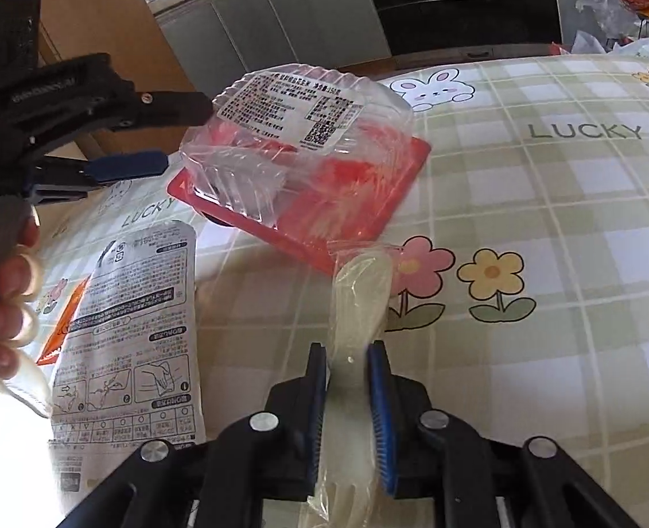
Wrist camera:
Checking point x=474, y=327 against point x=160, y=308, the farther from the camera turns out to be point x=160, y=308.
In camera coordinates, point x=364, y=9 has a depth of 147 centimeters.
Point x=577, y=79 sits 23 centimeters from the camera.
Of point x=446, y=380 and point x=45, y=276, the more distant from the viewpoint is point x=45, y=276.
distance from point x=160, y=308 to point x=446, y=380 is roughly 14 centimeters
The distance between the lens and point x=312, y=197 is 19 centimeters.
